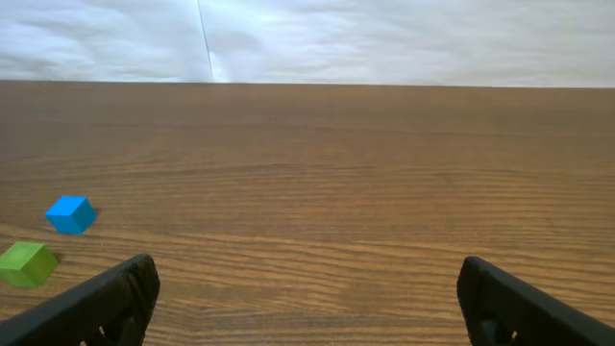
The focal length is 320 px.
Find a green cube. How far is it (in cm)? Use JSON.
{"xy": [29, 262], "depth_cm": 25.2}
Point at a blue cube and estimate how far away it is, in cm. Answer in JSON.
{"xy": [71, 214], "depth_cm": 29.9}
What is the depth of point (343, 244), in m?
0.298
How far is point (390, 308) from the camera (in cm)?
24.6
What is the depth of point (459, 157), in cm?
40.7
